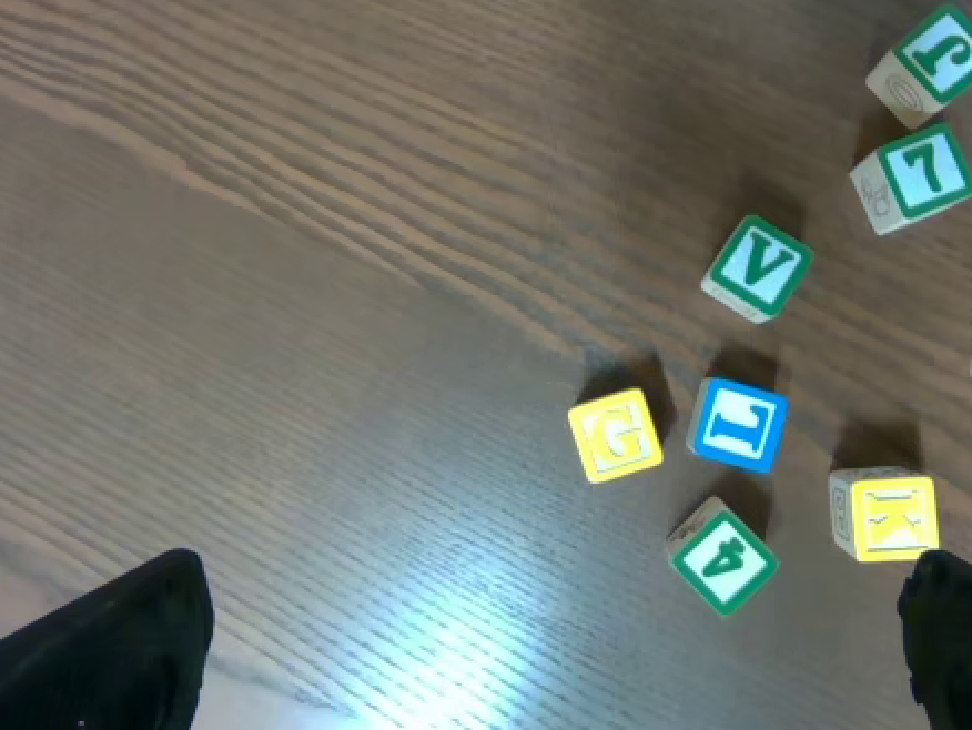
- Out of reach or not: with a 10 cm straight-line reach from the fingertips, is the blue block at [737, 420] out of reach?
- yes
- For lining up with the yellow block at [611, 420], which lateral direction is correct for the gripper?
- right
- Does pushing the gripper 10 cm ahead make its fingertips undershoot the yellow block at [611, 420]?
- yes
